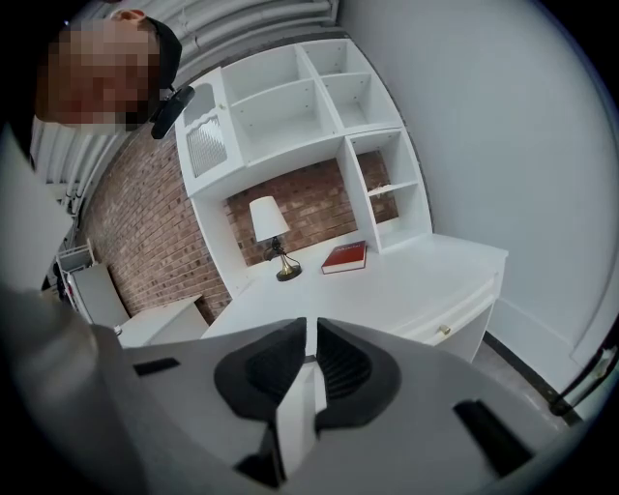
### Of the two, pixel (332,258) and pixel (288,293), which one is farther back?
Pixel (332,258)

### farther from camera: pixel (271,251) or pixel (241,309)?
Pixel (271,251)

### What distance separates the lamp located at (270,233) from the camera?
About 592 mm

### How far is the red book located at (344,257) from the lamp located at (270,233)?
About 328 mm

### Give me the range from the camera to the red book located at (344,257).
About 607 mm

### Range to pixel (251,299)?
About 582 mm

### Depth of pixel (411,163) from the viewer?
About 528 mm

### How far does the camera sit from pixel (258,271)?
About 845 mm

